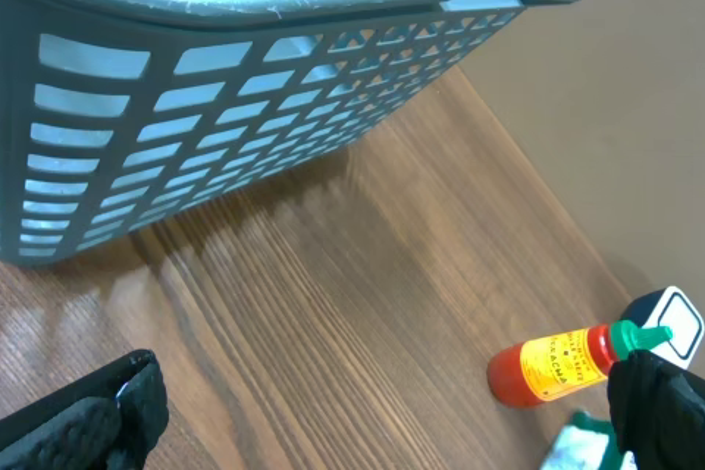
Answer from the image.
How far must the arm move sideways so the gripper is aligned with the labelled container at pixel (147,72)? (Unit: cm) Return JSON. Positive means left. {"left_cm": 6.8}
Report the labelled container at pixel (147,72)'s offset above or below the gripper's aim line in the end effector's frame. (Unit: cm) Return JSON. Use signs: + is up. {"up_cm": 4.8}
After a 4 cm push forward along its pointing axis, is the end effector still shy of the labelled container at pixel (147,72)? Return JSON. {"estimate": true}
